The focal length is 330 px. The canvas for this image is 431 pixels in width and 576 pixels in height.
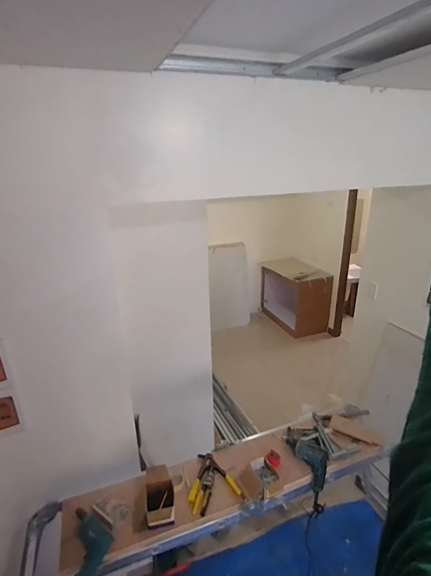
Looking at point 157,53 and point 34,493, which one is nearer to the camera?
point 157,53

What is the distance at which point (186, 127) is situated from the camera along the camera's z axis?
1.374m

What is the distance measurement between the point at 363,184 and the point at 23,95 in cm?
156.2

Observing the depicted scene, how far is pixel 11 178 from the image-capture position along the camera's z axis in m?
1.234

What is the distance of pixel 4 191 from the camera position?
1.240 metres

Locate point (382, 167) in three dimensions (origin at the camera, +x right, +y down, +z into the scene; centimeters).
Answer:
(84.9, -61.0, 168.9)

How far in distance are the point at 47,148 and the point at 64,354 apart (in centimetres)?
91.6

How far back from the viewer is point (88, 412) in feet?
5.270

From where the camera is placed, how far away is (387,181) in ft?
5.704

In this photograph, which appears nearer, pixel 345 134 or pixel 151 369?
pixel 345 134

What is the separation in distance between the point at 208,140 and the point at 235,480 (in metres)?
1.499

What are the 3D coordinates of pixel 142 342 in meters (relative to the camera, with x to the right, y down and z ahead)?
(-0.467, 0.347, 2.129)

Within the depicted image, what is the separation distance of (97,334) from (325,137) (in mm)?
1464

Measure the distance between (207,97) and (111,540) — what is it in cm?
168.4

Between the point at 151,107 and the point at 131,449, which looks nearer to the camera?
the point at 151,107

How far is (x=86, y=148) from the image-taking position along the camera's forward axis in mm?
1323

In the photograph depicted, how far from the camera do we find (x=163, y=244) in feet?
6.457

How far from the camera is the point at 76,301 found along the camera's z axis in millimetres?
1615

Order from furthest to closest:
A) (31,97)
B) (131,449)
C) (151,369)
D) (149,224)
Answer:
(151,369), (149,224), (131,449), (31,97)

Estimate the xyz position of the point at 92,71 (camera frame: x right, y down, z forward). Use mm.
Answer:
(-413, -725, 1119)

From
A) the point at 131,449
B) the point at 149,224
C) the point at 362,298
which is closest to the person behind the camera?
the point at 131,449

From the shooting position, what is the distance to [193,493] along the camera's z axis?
1.433 metres

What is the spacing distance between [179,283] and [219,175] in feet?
2.586
